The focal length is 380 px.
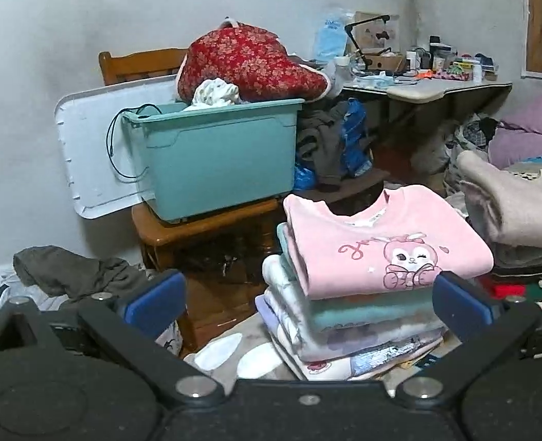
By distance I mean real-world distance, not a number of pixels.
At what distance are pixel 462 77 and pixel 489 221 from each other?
146.4 centimetres

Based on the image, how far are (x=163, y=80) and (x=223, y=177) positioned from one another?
1.490ft

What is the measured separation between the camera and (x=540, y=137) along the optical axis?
129.3 centimetres

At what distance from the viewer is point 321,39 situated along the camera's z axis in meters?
1.578

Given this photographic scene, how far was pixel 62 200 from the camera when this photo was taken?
1.226 meters

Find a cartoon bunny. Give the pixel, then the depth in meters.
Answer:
(411, 260), 0.345 meters

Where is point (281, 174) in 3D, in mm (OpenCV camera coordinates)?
(32, -142, 1175)

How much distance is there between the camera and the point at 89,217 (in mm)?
1155

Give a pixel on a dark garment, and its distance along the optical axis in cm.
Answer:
(72,271), 110.5 cm

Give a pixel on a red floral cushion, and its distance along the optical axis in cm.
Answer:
(252, 65), 106.0 cm

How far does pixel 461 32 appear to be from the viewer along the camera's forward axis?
5.806 ft

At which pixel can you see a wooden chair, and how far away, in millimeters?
[201, 225], 1078 millimeters

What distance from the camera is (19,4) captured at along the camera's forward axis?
90.2 cm

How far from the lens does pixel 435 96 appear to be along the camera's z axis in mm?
1164

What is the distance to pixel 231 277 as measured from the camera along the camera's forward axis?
1428mm

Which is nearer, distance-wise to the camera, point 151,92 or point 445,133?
point 151,92

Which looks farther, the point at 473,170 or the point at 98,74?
the point at 98,74

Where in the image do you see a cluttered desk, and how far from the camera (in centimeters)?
(437, 88), 127.4 centimeters

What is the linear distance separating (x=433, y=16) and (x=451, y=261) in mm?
2107

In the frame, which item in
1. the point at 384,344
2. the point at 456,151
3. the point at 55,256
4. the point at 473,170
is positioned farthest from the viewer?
the point at 456,151

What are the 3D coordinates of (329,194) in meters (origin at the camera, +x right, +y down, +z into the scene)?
(0.194, -0.085, 1.259)

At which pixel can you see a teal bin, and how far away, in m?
[216,158], 1.017 m

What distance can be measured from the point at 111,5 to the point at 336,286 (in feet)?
4.150
